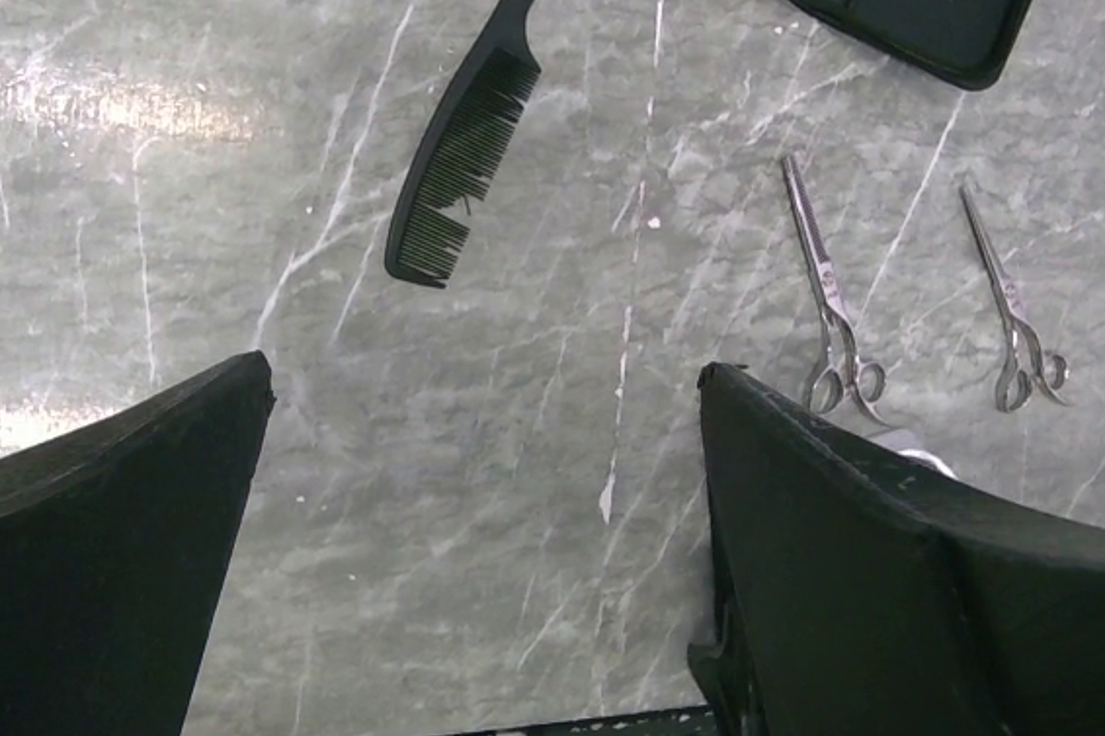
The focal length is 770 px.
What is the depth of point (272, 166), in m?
0.32
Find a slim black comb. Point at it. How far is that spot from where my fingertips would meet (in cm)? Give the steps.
Where the fingertips would meet: pixel (482, 375), depth ≈ 14.9 cm
Slim black comb: pixel (473, 122), depth ≈ 34.4 cm
Ahead = object depth − fingertip depth = 34.4 − 14.9 = 19.5 cm
Right of the fingertips ≈ -1.2 cm
Down from the fingertips ≈ -9.0 cm
Total distance = √(ahead² + right² + down²) = √(19.5² + (-1.2)² + (-9.0)²) = 21.5 cm
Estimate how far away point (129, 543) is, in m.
0.10
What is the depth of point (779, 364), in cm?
40.7
